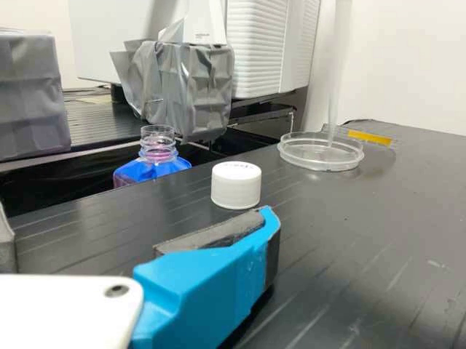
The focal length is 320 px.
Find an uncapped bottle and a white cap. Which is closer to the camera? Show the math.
Uncapped bottle: at (154, 161), depth ≈ 31.5 cm
White cap: at (236, 185), depth ≈ 23.4 cm
Depths: 23.4 < 31.5
Closer: white cap
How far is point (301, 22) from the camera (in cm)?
60.0
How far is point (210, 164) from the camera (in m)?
0.33
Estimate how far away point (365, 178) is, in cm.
31.4
